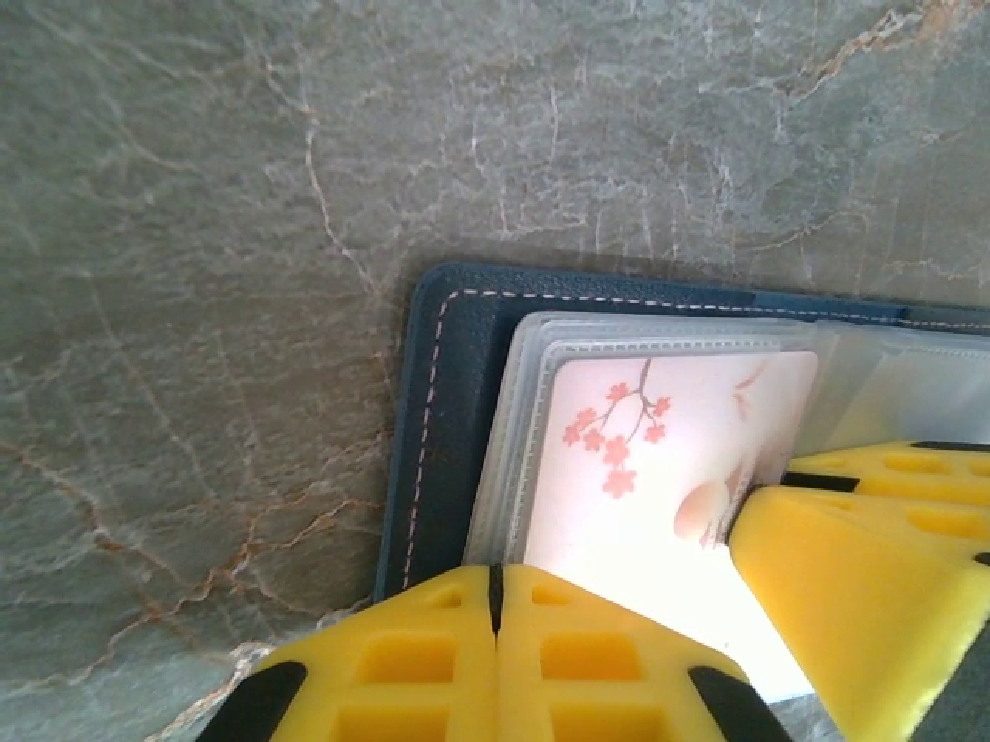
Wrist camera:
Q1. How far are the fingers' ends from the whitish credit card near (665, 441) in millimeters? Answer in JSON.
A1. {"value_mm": 36}

